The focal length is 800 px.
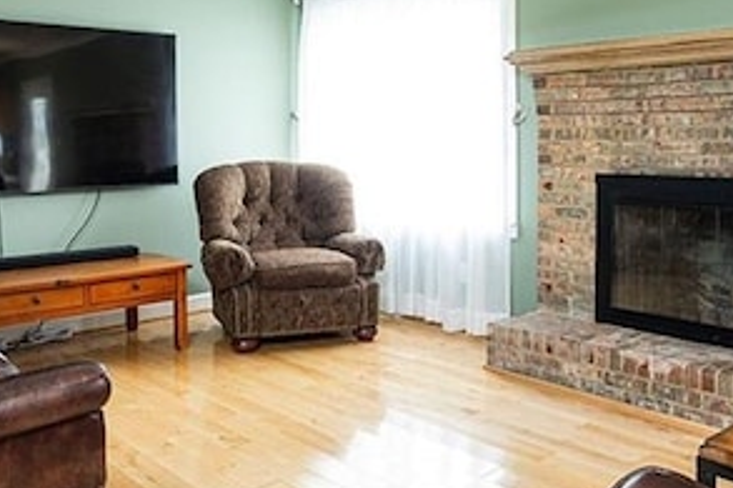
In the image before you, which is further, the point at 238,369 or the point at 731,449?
the point at 238,369

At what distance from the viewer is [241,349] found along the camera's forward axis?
443 cm

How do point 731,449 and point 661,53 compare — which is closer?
point 731,449

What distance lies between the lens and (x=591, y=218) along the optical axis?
4214 mm

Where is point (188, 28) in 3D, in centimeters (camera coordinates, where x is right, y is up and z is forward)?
(-118, 143, 515)

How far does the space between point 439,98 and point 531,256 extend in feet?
3.58

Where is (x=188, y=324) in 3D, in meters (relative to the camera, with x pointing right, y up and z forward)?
(-1.11, -0.49, 5.01)

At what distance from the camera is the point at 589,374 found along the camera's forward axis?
3747 mm

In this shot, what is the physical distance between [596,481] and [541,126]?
2.10 m

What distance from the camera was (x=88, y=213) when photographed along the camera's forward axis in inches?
190

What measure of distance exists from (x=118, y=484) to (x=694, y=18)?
3.21 m

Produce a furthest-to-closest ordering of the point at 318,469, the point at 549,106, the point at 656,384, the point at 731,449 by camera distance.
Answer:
the point at 549,106, the point at 656,384, the point at 318,469, the point at 731,449

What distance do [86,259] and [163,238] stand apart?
84 cm

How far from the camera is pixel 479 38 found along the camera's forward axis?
461cm

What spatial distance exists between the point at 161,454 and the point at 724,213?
8.78ft

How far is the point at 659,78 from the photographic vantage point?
386 centimetres

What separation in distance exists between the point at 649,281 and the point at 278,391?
1.87 metres

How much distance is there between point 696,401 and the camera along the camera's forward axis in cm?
343

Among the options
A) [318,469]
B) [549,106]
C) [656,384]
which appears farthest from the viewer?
[549,106]

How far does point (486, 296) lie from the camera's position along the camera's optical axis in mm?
4753

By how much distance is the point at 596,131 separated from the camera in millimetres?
4138

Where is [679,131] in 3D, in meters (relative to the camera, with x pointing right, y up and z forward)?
(1.47, 0.54, 3.85)

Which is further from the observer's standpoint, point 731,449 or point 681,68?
point 681,68
